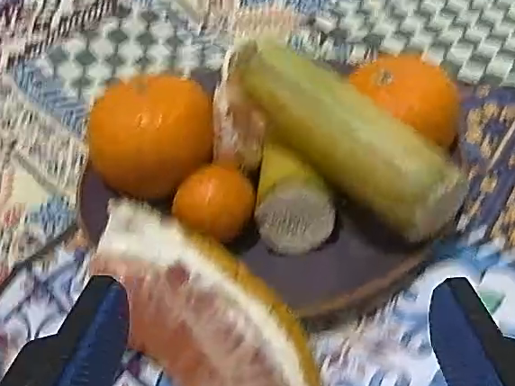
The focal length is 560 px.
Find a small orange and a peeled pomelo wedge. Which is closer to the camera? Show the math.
Small orange: pixel (213, 202), depth ≈ 23.3 cm
Peeled pomelo wedge: pixel (209, 320), depth ≈ 17.9 cm
Depths: 17.9 < 23.3
Answer: peeled pomelo wedge
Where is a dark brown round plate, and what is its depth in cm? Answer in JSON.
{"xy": [364, 260], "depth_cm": 22.6}
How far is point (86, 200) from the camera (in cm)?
26.4
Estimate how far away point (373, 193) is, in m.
0.21
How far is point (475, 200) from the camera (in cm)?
24.5
